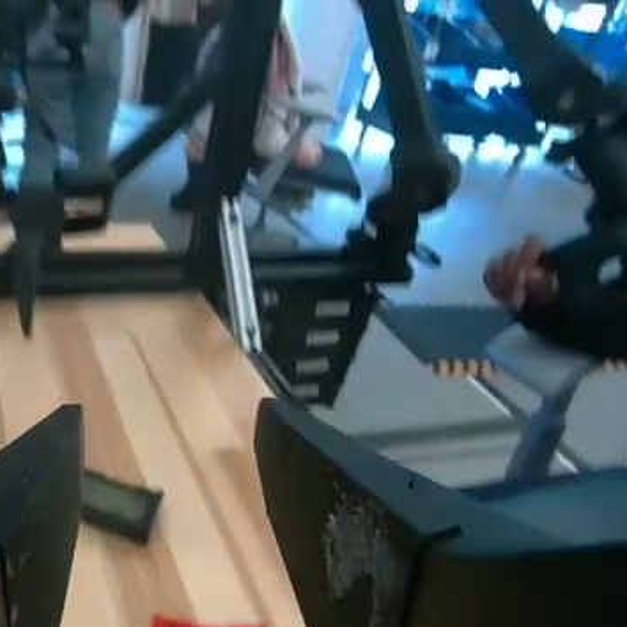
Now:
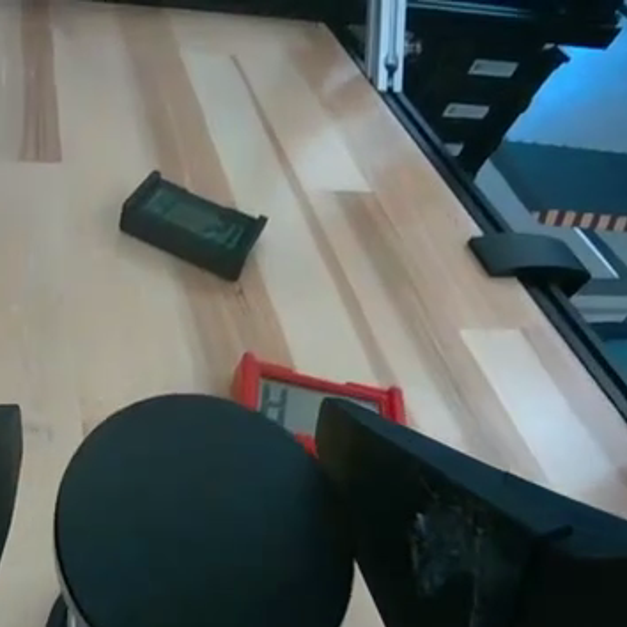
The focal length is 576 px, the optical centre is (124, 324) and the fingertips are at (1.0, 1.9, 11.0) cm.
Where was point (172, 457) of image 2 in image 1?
out of view
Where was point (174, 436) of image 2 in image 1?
out of view
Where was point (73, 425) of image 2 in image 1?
out of view
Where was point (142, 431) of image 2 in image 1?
out of view
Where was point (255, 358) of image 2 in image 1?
[163, 616]
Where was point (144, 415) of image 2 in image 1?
out of view
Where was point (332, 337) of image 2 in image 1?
[220, 587]
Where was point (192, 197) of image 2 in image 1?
[108, 481]
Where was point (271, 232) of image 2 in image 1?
[170, 497]
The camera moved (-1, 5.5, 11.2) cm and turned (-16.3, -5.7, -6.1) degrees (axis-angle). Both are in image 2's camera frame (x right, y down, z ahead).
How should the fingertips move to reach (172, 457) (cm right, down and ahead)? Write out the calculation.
Match in image 1: out of view, so can't triangulate
Depth by eye ≈ 9.3 cm
Right of the camera = (x − centre x) × depth ÷ focal length = (172 − 124) × 9.3 ÷ 576 = 0.8 cm
Down from the camera = (y − centre y) × depth ÷ focal length = (457 − 324) × 9.3 ÷ 576 = 2.1 cm
Offset = (right, down, depth) − fingertips = (0.8, 2.1, 9.3) − (1.0, 1.9, 11.0) = (-0.2, 0.2, -1.7) cm
Between the fingers? yes
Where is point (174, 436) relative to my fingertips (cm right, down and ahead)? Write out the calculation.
Match in image 1: out of view, so can't triangulate
Depth by eye ≈ 9.6 cm
Right of the camera = (x − centre x) × depth ÷ focal length = (174 − 124) × 9.6 ÷ 576 = 0.8 cm
Down from the camera = (y − centre y) × depth ÷ focal length = (436 − 324) × 9.6 ÷ 576 = 1.9 cm
Offset = (right, down, depth) − fingertips = (0.8, 1.9, 9.6) − (1.0, 1.9, 11.0) = (-0.2, 0.0, -1.4) cm
Between the fingers? yes
